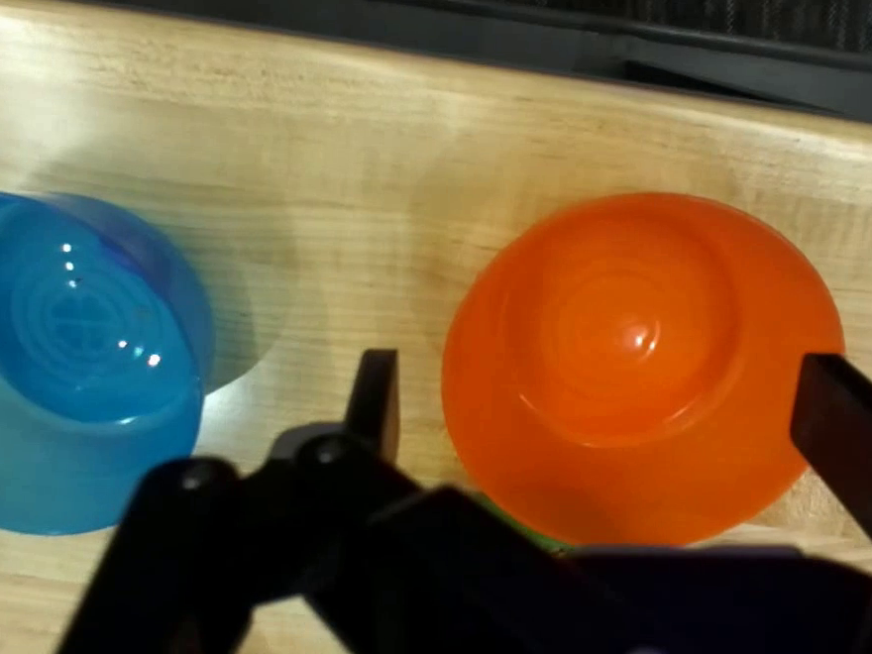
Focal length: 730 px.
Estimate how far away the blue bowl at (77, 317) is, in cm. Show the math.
Physical size ≈ 11.3 cm
Edge pixels: (3, 529), (30, 196)
Size in the image = √((30 - 3)² + (529 - 196)²) = 334 px
Distance = focal length · physical size / size in the image = 730 · 11.3 / 334 = 24.7 cm
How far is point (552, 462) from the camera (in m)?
0.26
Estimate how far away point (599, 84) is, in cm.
23.7
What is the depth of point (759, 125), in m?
0.24
